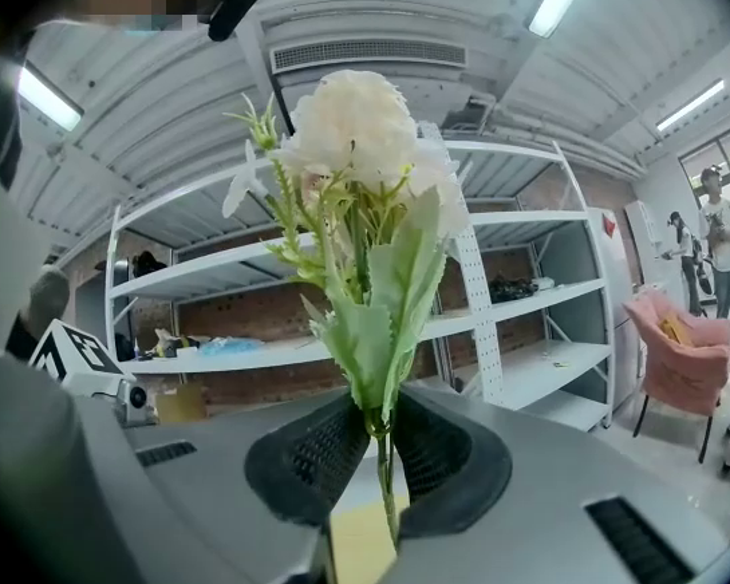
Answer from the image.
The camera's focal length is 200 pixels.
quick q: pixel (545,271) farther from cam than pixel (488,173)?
Yep.
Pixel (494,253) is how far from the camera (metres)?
I'd say 1.40 m.
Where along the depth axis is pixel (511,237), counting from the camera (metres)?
Its depth is about 1.20 m.
